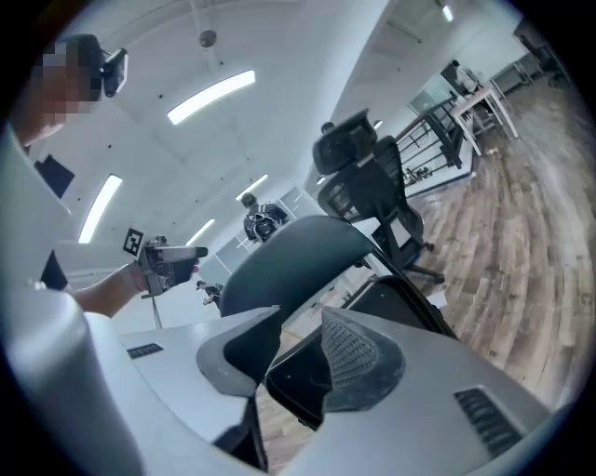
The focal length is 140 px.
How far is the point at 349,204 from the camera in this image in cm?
63.3

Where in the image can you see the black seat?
(301, 381)

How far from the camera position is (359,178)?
1.839 ft

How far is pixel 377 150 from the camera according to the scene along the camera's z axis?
50.5 centimetres

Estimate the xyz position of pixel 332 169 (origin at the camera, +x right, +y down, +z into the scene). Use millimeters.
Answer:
(138, -290, 534)

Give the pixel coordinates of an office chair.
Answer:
(373, 177)

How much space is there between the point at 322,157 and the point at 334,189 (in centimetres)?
14.2

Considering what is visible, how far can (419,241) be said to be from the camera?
0.66 metres

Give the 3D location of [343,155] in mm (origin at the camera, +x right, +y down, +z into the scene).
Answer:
(174, -335, 496)

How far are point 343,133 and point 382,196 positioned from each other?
1.216ft

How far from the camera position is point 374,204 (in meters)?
0.65

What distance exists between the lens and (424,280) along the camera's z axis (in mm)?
817

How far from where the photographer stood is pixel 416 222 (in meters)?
0.71

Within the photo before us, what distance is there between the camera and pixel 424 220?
4.385 ft
